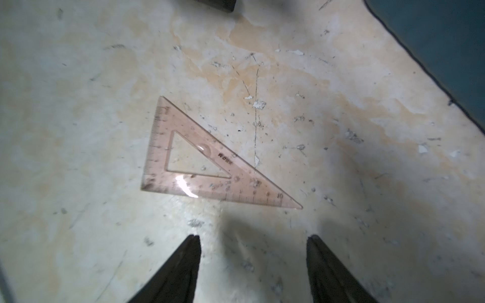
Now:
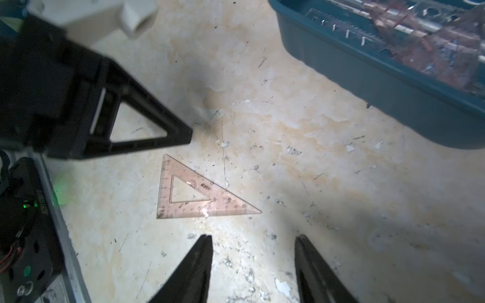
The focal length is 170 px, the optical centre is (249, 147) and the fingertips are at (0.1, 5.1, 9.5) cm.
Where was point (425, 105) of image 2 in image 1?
out of view
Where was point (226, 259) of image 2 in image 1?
[246, 262]
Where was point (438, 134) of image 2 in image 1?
out of view
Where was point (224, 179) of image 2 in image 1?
[253, 153]
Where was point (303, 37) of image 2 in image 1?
out of view
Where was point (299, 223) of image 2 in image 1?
[350, 229]
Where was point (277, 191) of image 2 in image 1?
[326, 183]
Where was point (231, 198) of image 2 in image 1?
[261, 182]
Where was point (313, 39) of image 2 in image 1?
out of view
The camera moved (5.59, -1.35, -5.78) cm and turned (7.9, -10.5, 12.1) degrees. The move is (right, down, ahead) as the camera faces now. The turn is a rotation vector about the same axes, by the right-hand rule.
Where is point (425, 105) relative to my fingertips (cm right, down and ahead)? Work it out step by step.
Match in image 1: out of view, so can't triangulate
Estimated depth ≈ 12.2 cm
Right of the camera ≈ 12.7 cm
Down from the camera ≈ -2.8 cm
Offset = (right, down, depth) − fingertips = (12.7, -2.8, 12.2) − (0.1, 5.1, 9.5) = (12.6, -7.9, 2.7) cm
Between the fingers? no
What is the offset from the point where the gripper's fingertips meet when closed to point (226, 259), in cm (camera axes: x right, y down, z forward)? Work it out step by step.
Match in image 1: (246, 262)
Lens distortion: small
With the camera's turn undone = (246, 262) rotated by (-7.9, 10.5, -12.1) degrees = (309, 298)
Parallax in x = 309 − 226 = 83 px
Pixels from centre = 309 − 249 = 60 px
Depth = (focal length × move right − pixels from centre × move ahead) ÷ parallax = (170 × 5.59 − 60 × (-5.78)) ÷ 83 = (950.3 − (-346.8)) ÷ 83 = 1297.1 ÷ 83 = 15.6 cm
Right of the camera ≈ -2.1 cm
Down from the camera ≈ 9.6 cm
Offset = (right, down, depth) − fingertips = (-2.1, 9.6, 15.6) − (0.1, 5.1, 9.5) = (-2.2, 4.5, 6.1) cm
Between the fingers? no
